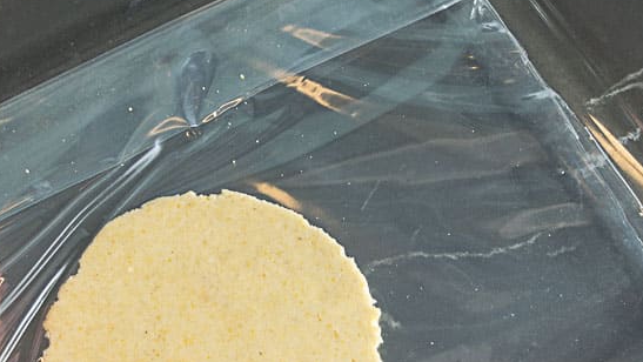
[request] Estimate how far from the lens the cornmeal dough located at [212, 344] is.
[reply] Roughly 19.0 in.
